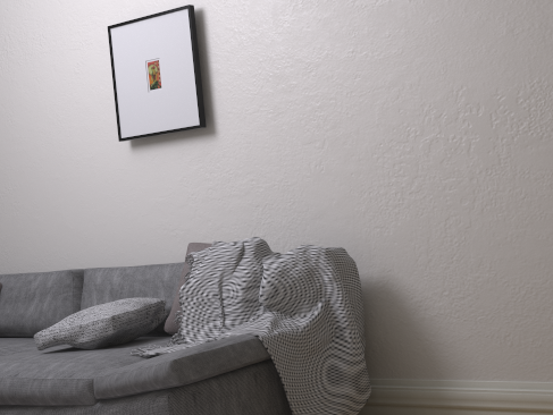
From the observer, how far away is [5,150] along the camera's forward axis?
582cm

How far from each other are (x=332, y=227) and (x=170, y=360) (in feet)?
3.93

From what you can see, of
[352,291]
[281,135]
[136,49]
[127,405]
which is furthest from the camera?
[136,49]

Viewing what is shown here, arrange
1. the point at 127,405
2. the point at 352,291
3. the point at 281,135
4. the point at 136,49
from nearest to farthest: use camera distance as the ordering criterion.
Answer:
the point at 127,405
the point at 352,291
the point at 281,135
the point at 136,49

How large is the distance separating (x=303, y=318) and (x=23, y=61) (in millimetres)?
2596

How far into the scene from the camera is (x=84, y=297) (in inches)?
194

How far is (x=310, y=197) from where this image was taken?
441cm

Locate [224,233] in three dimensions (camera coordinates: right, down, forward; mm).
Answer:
(-238, 117, 4766)

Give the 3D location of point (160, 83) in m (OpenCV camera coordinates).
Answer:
(-0.55, -0.59, 4.87)

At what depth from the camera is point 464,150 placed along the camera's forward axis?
3880 millimetres

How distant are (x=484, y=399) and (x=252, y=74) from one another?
177cm

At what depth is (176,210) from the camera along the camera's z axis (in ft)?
16.3

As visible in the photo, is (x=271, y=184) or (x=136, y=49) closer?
(x=271, y=184)

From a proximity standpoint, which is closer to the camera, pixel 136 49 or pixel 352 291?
pixel 352 291

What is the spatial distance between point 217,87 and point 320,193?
0.77 meters

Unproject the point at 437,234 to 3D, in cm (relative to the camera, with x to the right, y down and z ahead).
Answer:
(64, 11, 399)

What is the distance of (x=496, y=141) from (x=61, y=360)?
1854mm

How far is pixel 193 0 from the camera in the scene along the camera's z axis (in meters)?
4.78

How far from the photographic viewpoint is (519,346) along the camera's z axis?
3790 millimetres

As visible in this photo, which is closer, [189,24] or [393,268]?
[393,268]

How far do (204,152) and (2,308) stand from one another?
1346mm

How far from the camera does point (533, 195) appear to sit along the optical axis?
146 inches

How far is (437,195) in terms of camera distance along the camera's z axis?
13.1 feet
